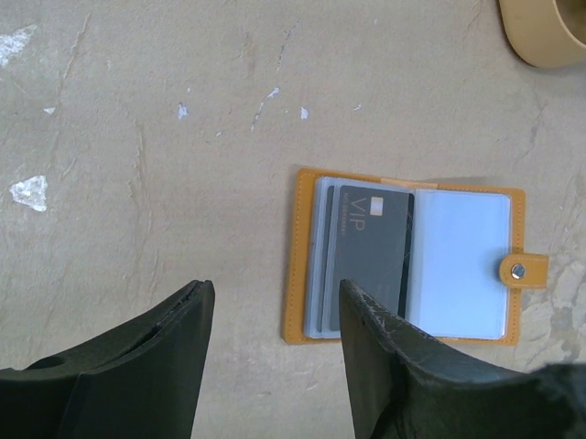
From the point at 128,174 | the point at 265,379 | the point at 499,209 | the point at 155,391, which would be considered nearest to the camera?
the point at 155,391

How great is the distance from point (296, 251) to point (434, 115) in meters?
0.14

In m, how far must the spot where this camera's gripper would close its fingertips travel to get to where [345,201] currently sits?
0.10

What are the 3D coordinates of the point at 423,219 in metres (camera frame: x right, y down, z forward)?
(0.082, 0.000, 0.247)

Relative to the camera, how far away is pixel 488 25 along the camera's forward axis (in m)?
0.28

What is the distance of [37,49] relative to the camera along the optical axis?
19.3 centimetres

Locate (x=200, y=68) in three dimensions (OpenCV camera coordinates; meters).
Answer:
(-0.051, -0.084, 0.218)

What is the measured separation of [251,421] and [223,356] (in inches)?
1.70

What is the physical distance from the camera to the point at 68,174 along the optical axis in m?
0.20

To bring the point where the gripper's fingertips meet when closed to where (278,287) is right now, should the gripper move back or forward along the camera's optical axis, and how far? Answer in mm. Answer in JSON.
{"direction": "forward", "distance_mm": 84}

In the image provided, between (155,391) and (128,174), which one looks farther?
(128,174)

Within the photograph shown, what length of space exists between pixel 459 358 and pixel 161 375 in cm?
6.4

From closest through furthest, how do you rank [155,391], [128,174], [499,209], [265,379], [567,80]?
[155,391] < [128,174] < [265,379] < [499,209] < [567,80]

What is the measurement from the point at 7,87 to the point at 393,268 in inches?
8.91

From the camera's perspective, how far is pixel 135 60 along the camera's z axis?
207 mm

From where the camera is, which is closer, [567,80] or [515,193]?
[515,193]

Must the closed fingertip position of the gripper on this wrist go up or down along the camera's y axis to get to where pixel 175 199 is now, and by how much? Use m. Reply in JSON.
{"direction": "up", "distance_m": 0.037}

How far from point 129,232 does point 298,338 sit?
4.42 inches

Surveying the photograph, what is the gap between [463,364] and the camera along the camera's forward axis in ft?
0.23

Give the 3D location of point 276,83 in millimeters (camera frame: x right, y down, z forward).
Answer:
(-10, -80, 232)

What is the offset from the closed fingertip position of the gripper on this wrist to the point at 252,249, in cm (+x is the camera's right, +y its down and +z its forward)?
(-1.7, -0.9, 7.9)

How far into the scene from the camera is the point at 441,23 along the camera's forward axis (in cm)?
27.1

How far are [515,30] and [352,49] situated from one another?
0.13 metres

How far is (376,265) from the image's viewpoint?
237 mm

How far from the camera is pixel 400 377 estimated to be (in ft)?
0.22

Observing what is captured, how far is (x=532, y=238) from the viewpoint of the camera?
11.71 inches
